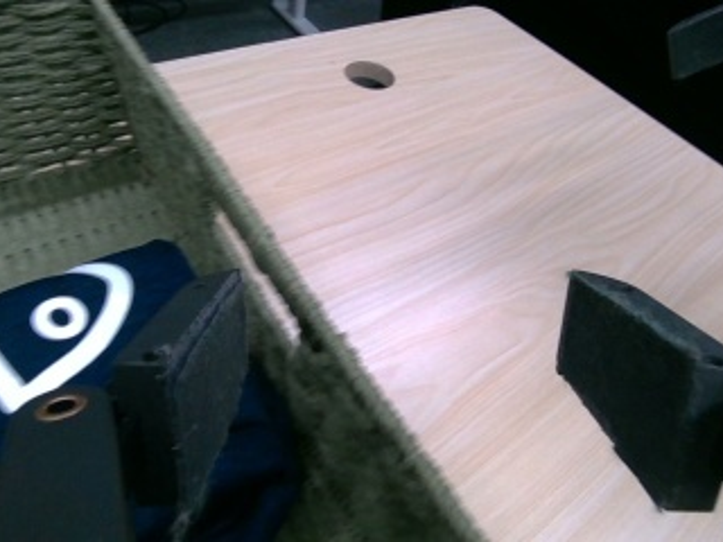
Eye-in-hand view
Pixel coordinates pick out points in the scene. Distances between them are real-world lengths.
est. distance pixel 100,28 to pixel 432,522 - 29.8 centimetres
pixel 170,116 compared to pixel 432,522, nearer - Pixel 432,522
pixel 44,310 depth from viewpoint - 21.0 centimetres
